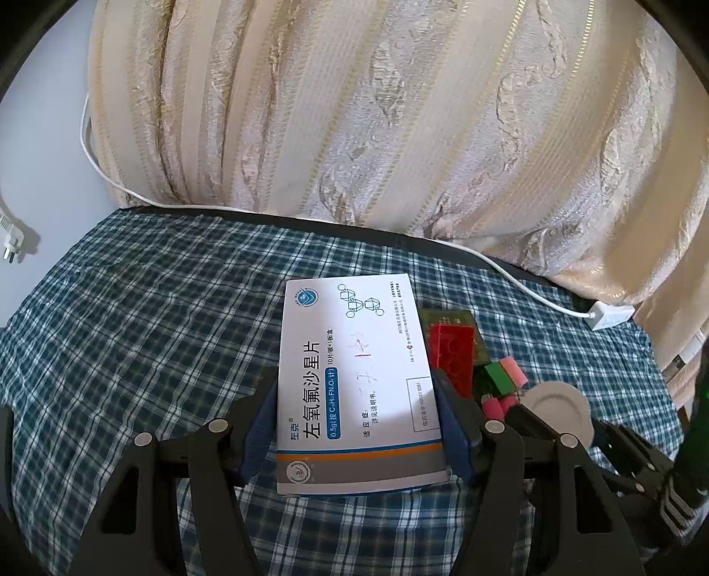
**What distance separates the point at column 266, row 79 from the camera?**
25.8 centimetres.

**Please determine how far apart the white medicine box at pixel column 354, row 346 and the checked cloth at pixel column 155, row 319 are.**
24.2 centimetres.

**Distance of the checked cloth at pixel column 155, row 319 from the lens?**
23.2 centimetres.

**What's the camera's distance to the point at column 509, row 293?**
36.2 centimetres.

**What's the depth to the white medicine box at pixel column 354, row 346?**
11.4 centimetres.

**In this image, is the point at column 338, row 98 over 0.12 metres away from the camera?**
Yes.

